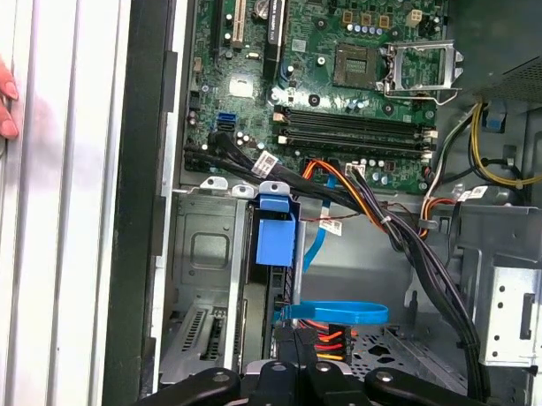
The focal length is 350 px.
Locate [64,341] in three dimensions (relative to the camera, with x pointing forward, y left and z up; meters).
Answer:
(0.348, 0.208, -0.139)

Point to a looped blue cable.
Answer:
[334,312]

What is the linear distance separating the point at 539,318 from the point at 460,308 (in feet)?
0.158

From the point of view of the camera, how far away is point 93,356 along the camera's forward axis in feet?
1.149

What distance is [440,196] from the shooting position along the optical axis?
364mm

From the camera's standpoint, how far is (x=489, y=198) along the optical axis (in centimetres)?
28.8

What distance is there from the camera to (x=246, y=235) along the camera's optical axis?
0.678ft

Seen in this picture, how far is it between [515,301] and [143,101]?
0.243 meters

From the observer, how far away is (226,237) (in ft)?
1.163

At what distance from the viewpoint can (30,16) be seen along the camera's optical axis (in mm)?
345

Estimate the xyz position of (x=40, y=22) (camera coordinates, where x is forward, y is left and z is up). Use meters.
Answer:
(0.345, 0.227, 0.178)

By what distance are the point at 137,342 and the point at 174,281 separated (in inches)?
6.74

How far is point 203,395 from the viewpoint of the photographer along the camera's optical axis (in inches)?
3.91

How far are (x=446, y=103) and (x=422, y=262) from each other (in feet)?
0.605

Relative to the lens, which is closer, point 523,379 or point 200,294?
point 523,379

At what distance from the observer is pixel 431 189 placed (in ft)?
1.136

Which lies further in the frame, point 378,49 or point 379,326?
point 379,326

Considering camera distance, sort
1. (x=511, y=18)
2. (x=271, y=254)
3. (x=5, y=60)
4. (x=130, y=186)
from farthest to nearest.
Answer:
1. (x=5, y=60)
2. (x=511, y=18)
3. (x=271, y=254)
4. (x=130, y=186)
